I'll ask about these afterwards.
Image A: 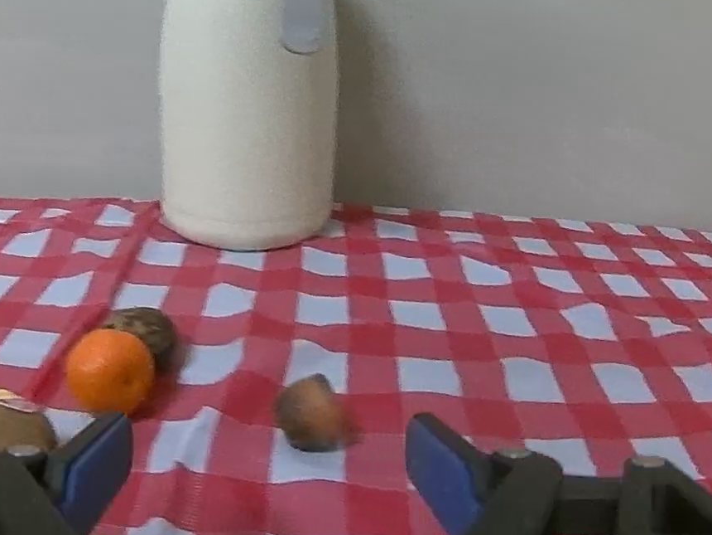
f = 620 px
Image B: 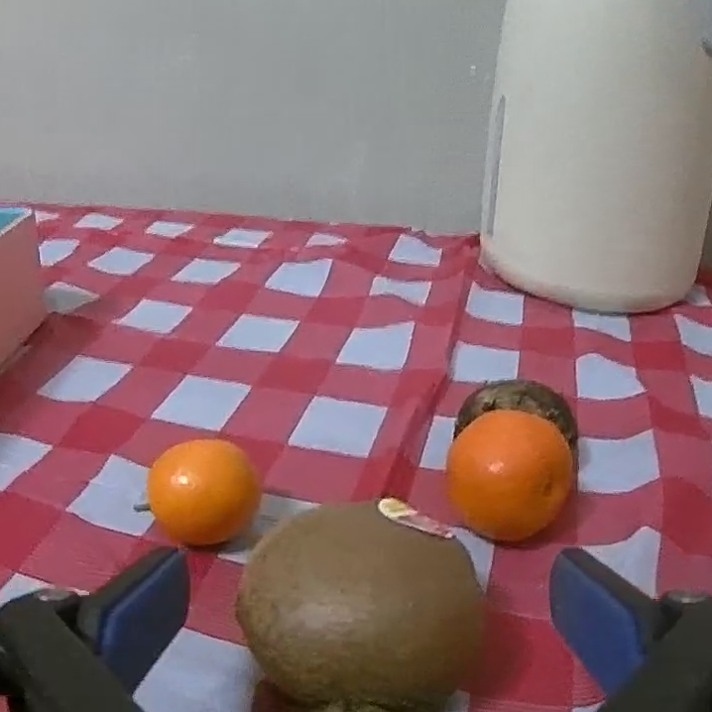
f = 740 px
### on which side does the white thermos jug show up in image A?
left

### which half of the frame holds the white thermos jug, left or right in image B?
right

